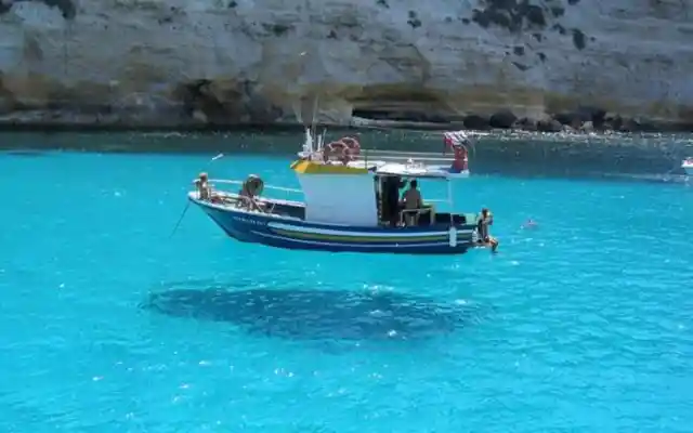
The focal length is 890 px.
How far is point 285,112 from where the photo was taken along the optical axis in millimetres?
54812

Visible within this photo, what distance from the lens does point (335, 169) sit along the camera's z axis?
1880 cm

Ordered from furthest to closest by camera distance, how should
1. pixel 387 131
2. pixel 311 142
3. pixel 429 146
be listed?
pixel 387 131
pixel 429 146
pixel 311 142

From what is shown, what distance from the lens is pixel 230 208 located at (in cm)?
2002

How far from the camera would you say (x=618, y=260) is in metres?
22.6

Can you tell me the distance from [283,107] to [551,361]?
135 feet

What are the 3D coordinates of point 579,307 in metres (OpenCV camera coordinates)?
(4.74, 1.86, 18.09)

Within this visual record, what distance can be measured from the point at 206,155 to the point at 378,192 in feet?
76.0

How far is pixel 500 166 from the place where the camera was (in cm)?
4112

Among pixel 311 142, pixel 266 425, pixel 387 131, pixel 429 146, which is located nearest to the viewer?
pixel 266 425

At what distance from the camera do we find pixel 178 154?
41.1 m

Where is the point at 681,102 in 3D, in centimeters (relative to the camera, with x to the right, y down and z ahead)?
(2204, -751, 5859)

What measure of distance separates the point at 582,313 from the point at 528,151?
1191 inches

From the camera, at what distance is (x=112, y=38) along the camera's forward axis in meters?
50.2

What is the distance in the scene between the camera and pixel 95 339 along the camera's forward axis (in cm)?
1520

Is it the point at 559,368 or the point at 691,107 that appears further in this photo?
the point at 691,107

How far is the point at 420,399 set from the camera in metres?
13.2

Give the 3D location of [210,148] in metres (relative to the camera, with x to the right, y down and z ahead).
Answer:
(-6.66, -3.31, 43.62)

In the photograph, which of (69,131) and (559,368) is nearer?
(559,368)

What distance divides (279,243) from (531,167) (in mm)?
23546

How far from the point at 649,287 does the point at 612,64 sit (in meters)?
40.5

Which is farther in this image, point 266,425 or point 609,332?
point 609,332

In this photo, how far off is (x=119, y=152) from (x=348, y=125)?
1860 centimetres
